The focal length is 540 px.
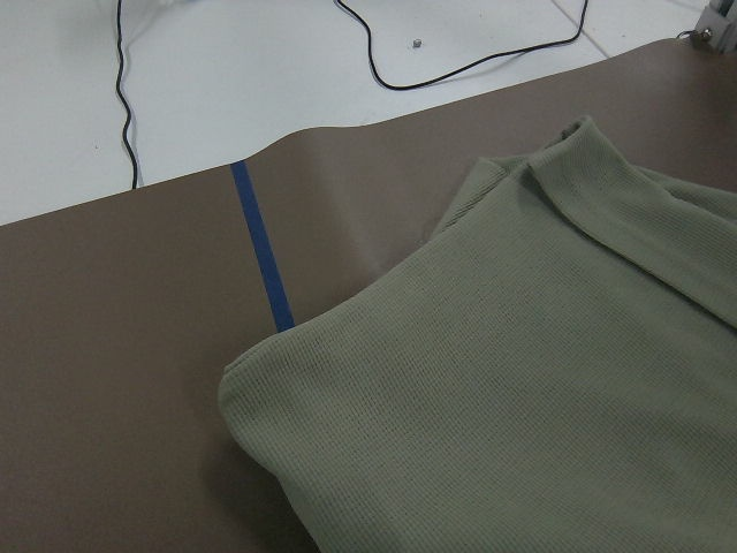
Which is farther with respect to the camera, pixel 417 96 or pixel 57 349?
pixel 417 96

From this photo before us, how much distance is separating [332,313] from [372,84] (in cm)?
36.0

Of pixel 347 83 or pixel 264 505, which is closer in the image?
pixel 264 505

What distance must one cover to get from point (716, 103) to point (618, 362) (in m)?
0.231

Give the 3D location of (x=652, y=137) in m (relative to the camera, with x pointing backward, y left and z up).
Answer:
(-0.367, -0.194, 0.097)

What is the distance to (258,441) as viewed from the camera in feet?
0.839

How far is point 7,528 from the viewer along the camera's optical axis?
249 mm

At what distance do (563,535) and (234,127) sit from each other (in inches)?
18.34

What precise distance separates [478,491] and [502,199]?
17.7cm

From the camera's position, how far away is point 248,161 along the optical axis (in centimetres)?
37.0

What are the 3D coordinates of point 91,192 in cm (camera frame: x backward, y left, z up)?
(-50.2, 26.0, 8.1)

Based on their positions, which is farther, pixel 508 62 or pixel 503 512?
pixel 508 62

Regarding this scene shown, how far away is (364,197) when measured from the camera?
1.145ft

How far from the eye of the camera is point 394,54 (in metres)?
0.599

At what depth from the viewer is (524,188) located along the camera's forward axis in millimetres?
342

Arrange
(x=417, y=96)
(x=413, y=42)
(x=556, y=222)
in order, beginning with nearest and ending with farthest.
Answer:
(x=556, y=222) → (x=417, y=96) → (x=413, y=42)

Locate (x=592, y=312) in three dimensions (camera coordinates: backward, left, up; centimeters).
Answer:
(-29.4, -12.3, -1.8)

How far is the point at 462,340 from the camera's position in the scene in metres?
0.289

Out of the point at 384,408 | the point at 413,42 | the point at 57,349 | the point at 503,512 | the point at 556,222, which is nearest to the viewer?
the point at 503,512

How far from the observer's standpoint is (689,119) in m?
0.374

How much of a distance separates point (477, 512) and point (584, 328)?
11.4 centimetres

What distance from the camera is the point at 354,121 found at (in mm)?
543

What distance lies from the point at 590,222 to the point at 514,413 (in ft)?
0.440
